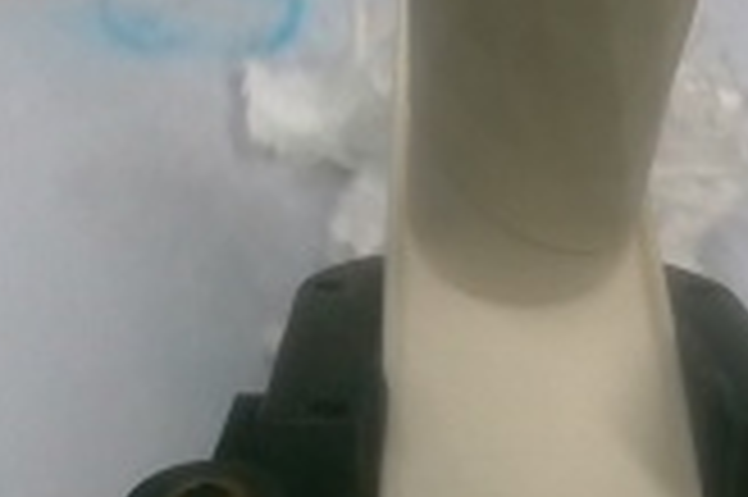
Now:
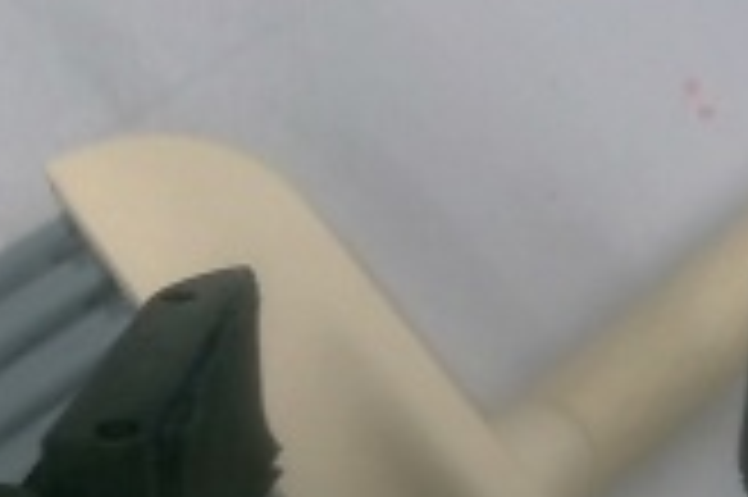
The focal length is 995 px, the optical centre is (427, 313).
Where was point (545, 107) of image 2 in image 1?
out of view
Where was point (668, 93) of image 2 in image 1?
out of view
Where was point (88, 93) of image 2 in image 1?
out of view
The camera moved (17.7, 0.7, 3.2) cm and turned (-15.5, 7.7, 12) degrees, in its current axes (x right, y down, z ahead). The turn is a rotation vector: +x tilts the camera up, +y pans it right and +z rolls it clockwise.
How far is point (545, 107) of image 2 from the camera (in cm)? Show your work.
Same point in image 1: out of view, so can't triangulate
Estimated depth: about 19.7 cm
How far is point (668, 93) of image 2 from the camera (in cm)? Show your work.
Same point in image 1: out of view, so can't triangulate
Estimated depth: about 20.3 cm
